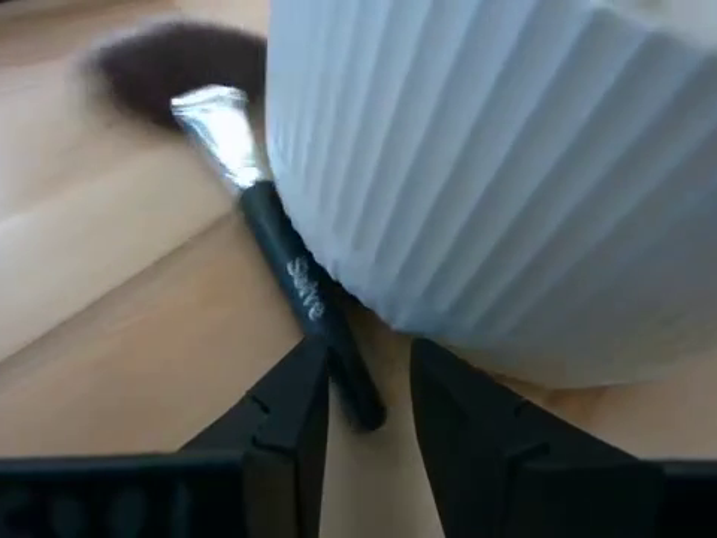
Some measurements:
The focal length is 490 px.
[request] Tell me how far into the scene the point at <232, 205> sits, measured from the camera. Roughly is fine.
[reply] 6 in
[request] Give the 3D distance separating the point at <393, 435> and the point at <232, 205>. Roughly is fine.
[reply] 3 in
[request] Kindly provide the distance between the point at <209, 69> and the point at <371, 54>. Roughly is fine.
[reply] 5 in
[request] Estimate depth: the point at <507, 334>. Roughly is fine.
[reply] 4 in
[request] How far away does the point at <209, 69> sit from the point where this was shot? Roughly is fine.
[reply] 7 in
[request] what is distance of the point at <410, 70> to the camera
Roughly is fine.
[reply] 3 in
